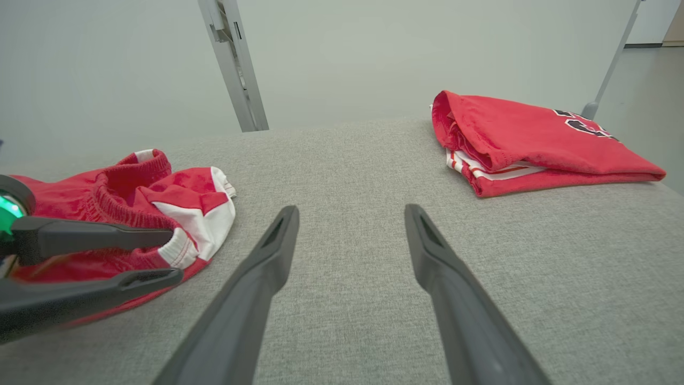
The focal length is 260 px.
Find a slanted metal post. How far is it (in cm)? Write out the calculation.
Pixel: (235, 64)
Edges: (220, 68), (251, 60)
Size in the image = √((251 - 220)² + (68 - 60)²) = 32 px
Real size ≈ 8.0 cm
Depth = focal length · real size / size in the image = 260 · 8.0 / 32 = 65.0 cm
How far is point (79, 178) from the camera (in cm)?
24.7
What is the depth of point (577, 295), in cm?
16.9
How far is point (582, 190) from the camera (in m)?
0.25
